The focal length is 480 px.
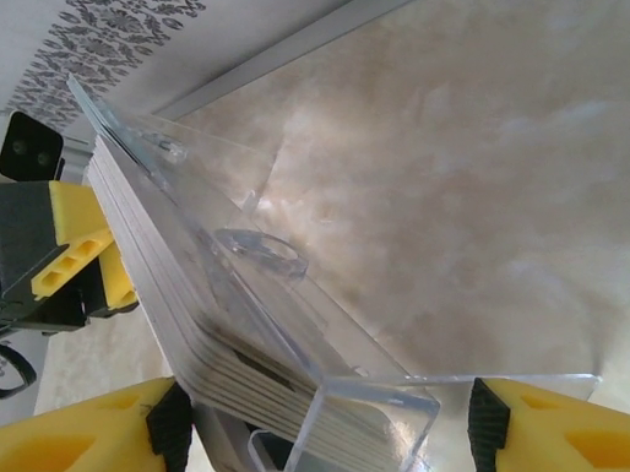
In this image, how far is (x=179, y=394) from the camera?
0.090 metres

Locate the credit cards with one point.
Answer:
(164, 276)

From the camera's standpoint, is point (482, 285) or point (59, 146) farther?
point (59, 146)

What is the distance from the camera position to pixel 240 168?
30.9cm

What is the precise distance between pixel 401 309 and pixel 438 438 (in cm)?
4.7

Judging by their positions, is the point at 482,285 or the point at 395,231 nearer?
the point at 482,285

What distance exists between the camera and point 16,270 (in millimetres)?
227

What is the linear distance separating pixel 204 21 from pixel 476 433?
0.321m

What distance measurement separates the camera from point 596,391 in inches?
5.09

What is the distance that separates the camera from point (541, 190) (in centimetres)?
15.1

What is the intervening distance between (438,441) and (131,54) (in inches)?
14.62

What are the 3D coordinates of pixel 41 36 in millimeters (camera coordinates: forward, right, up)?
(391, -224, 163)

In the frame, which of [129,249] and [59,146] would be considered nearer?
[129,249]

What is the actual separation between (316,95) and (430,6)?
3.05 inches

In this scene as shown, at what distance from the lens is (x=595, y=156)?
139mm

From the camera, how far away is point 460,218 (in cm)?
17.3

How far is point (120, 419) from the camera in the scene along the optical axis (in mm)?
75

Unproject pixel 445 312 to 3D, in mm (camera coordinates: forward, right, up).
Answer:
(172, 47, -27)
